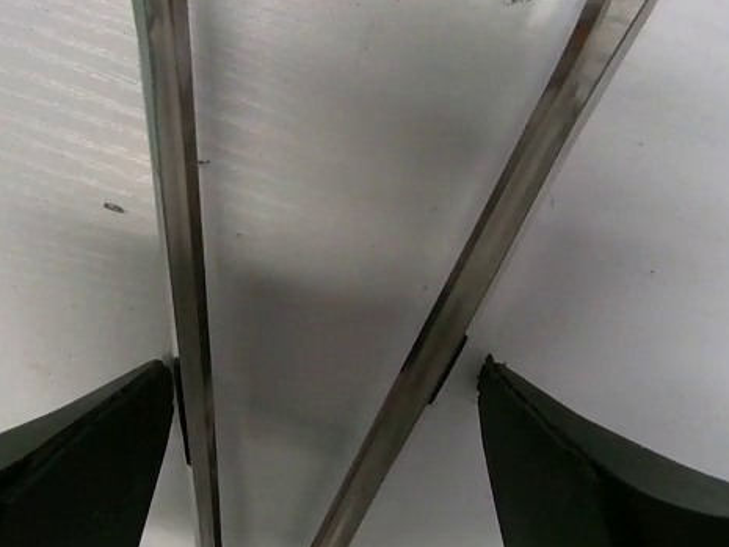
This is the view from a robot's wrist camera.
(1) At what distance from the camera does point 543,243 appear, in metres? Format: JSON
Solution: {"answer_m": 0.135}
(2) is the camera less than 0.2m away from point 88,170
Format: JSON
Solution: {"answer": true}
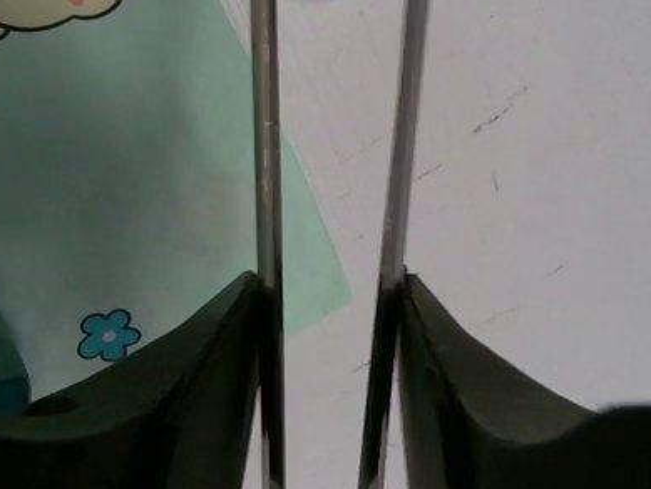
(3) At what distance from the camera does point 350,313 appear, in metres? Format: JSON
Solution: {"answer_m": 0.315}
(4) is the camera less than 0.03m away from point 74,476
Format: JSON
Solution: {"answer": false}
